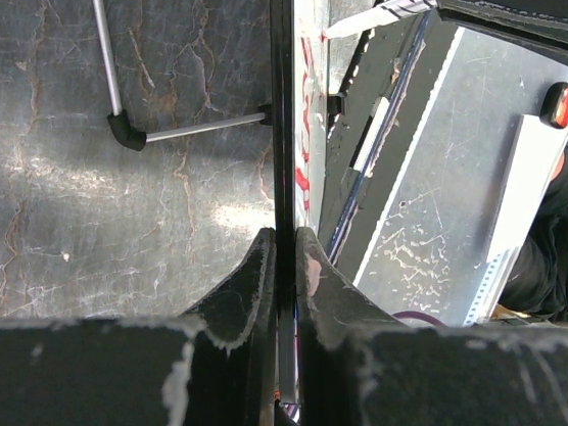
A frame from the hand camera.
The camera sees the marker at (416, 2) at a depth of two hundred two millimetres.
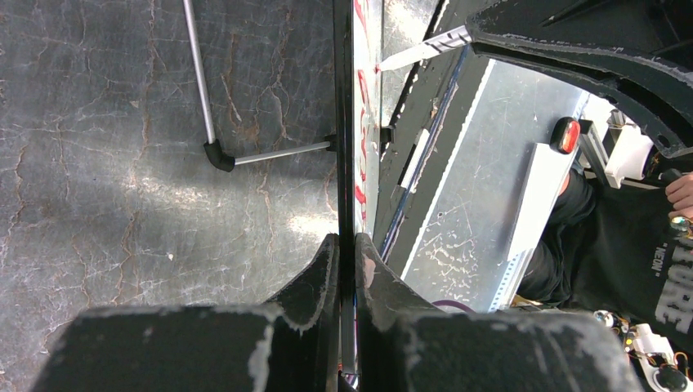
The camera sees the marker at (453, 38) at a depth of one hundred ninety-seven millimetres.
